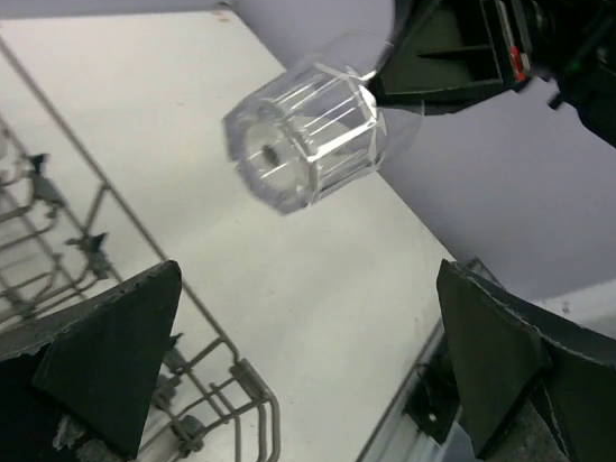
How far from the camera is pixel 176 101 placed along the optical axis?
0.655 metres

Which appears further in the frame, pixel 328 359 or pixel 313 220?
pixel 313 220

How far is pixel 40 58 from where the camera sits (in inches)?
22.26

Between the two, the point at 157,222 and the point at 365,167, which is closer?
the point at 365,167

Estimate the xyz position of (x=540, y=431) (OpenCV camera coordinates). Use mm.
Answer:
(45, 39, 83)

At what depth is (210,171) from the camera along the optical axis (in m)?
0.617

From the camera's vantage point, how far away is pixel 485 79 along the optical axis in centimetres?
24.4

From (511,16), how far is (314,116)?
13.9 centimetres

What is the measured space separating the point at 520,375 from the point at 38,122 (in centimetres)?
57.8

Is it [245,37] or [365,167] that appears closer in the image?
[365,167]

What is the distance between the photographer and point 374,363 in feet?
1.932

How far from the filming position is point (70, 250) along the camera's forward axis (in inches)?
18.02

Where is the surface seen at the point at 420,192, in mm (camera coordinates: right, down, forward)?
(225, -78, 868)

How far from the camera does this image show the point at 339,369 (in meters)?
0.554

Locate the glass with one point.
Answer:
(305, 138)

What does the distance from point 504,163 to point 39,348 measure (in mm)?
795

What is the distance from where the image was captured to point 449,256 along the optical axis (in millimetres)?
826

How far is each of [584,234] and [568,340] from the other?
2.535 ft
